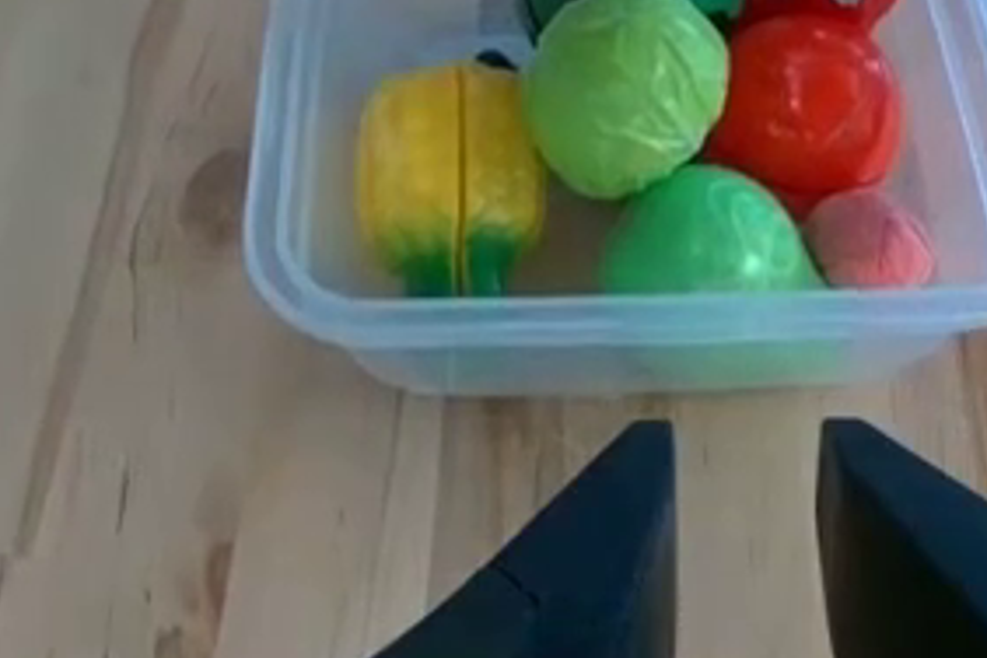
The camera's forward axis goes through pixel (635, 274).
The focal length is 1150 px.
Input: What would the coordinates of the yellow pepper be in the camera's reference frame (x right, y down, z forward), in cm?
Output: (-4.5, -2.3, 26.7)
